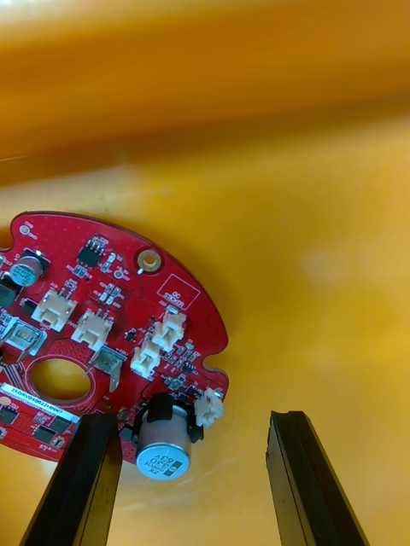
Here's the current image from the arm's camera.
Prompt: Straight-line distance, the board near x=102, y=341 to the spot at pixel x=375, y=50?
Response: Roughly 11.0cm.

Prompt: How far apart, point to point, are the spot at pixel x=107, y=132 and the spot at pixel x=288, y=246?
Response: Roughly 6.3cm.

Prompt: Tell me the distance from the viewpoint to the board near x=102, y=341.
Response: Roughly 9.3cm.

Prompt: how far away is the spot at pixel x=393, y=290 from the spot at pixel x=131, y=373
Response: Roughly 9.2cm.

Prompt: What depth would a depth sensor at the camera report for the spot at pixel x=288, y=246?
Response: Roughly 10.5cm.

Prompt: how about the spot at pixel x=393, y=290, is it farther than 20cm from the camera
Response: No.

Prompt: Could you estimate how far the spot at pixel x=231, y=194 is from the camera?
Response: Roughly 9.9cm.

